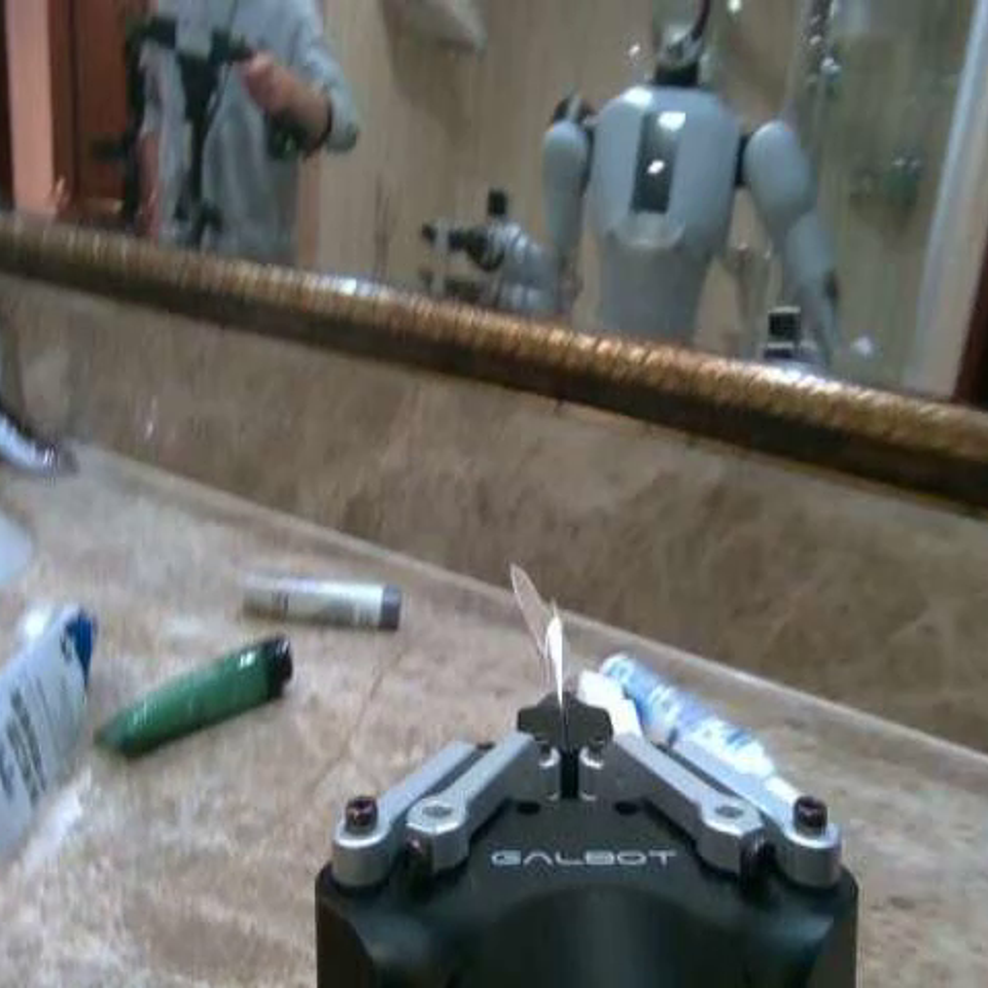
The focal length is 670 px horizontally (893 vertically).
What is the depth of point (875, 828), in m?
0.389
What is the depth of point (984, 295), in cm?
133.8
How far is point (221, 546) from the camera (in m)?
0.573
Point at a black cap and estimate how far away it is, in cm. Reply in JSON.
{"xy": [280, 661], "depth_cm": 39.8}
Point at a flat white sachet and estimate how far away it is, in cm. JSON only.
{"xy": [19, 723], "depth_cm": 29.9}
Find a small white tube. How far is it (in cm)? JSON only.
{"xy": [320, 602], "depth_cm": 48.7}
